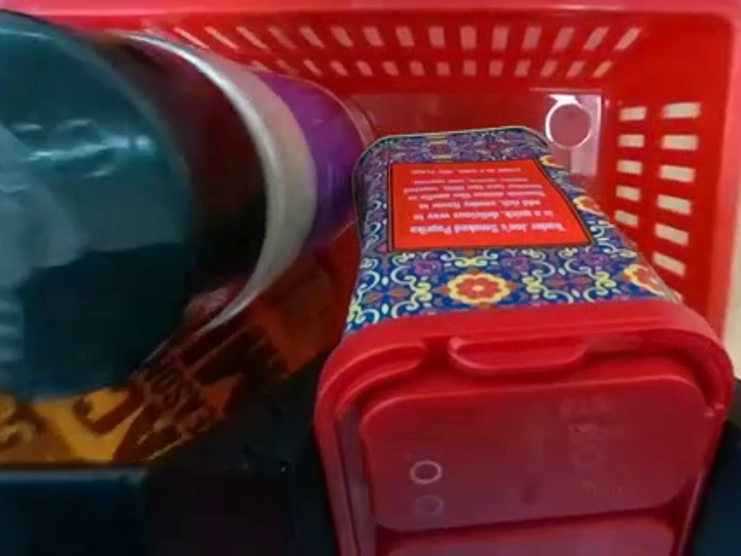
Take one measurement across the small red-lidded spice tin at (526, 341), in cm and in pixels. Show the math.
Actual size ≈ 4.2 cm
Endpoints: (342, 341), (719, 341)
Size in the image = 719 - 342 = 377 px
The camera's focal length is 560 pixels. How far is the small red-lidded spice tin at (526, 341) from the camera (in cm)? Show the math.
Depth = focal length * actual size / size in the image = 560 * 4.2 / 377 = 6.2 cm
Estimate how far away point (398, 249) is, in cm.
7.8
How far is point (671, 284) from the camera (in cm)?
12.9
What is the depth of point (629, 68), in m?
0.134
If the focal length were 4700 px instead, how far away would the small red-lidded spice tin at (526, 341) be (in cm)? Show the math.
Depth = focal length * actual size / size in the image = 4700 * 4.2 / 377 = 52.4 cm
